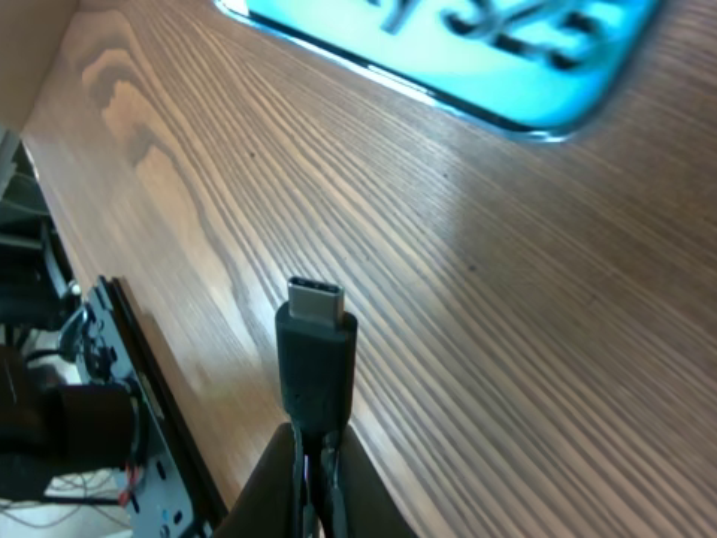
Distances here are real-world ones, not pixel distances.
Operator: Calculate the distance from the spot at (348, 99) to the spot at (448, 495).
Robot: 23.8 cm
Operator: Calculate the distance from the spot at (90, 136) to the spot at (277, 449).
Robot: 55.4 cm
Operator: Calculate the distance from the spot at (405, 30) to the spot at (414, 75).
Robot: 0.6 cm
